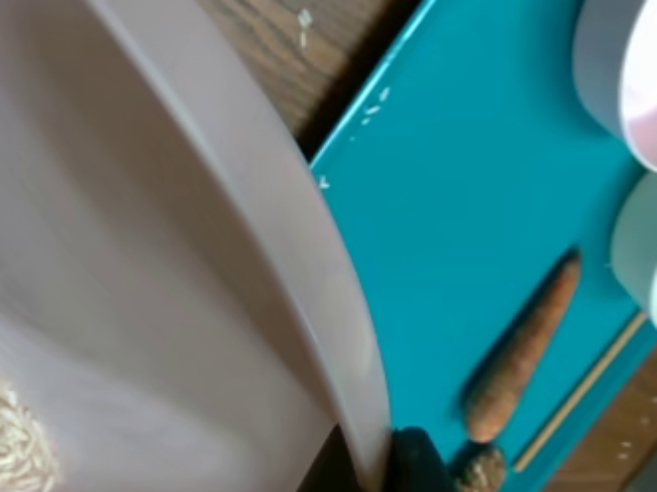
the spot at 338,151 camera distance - 274 millimetres.
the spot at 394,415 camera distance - 369 millimetres.
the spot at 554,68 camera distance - 299 millimetres.
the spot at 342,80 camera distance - 261 millimetres.
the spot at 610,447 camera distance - 503 millimetres.
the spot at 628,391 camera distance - 475 millimetres.
